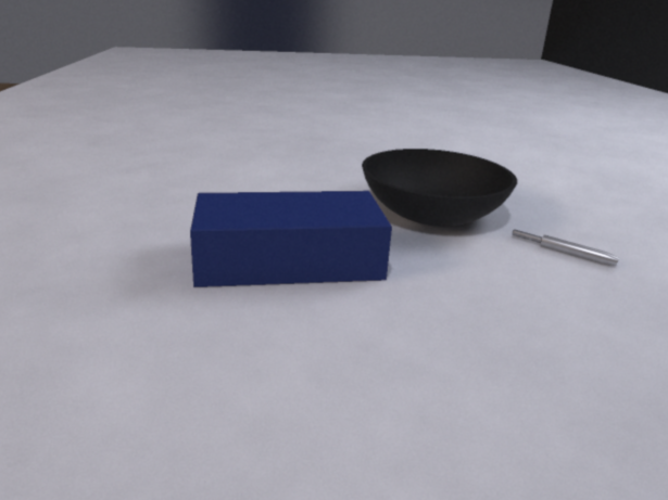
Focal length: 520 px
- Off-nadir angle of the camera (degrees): 63
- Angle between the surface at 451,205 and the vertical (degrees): 22
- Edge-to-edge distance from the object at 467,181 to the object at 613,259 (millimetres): 16
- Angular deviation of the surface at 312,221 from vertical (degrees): 89
